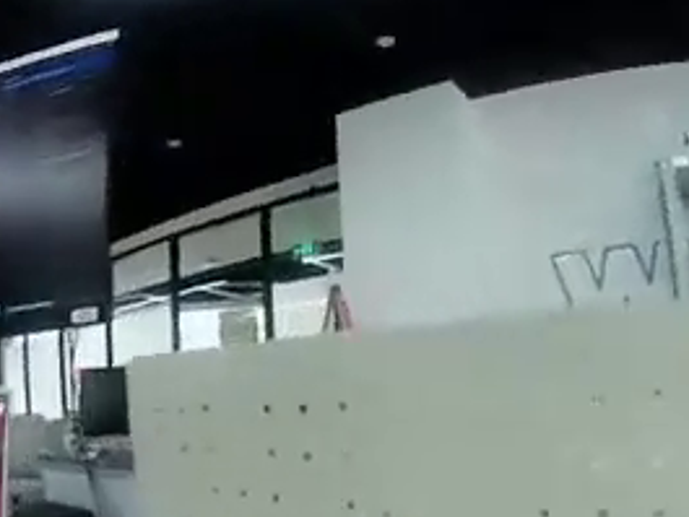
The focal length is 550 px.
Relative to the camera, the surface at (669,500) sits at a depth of 7in.
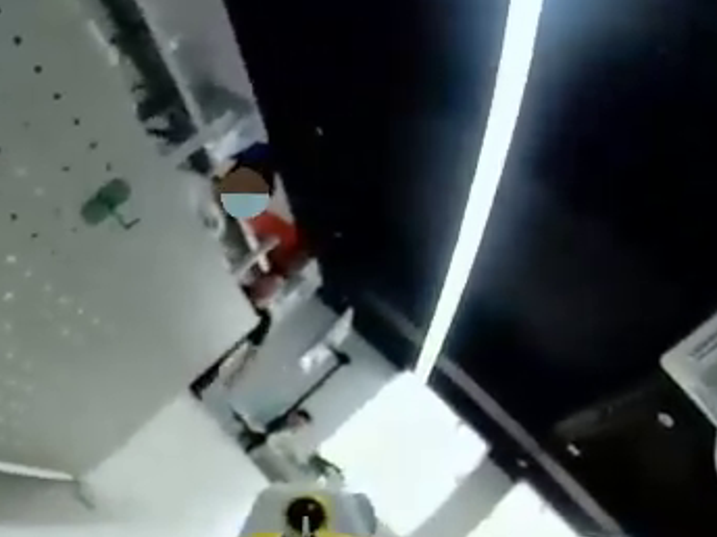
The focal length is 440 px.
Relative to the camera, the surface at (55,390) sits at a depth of 14in.
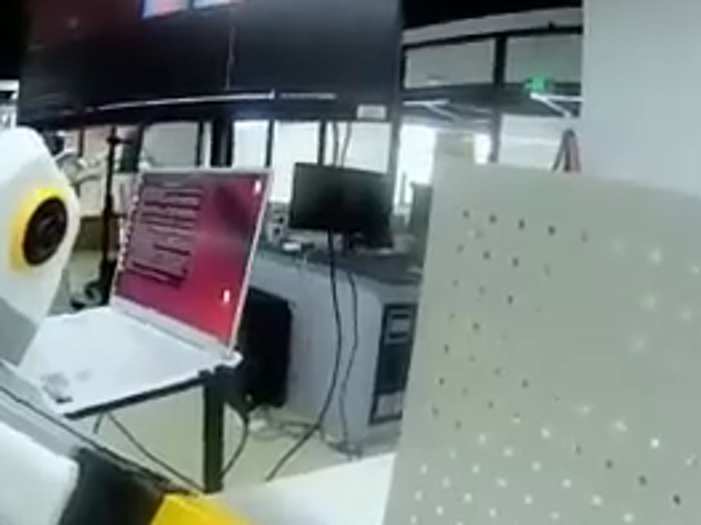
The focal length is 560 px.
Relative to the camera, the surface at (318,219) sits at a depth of 117in.
